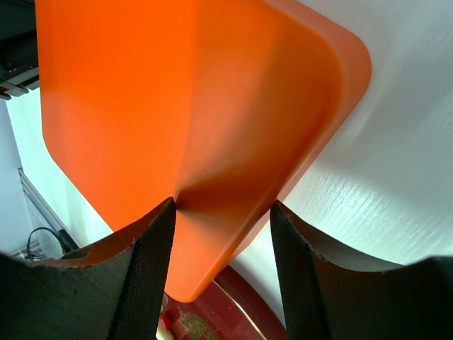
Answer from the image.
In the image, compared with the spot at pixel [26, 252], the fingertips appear higher.
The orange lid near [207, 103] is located 2 in from the end effector's fingertips.
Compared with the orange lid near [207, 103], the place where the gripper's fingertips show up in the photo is lower.
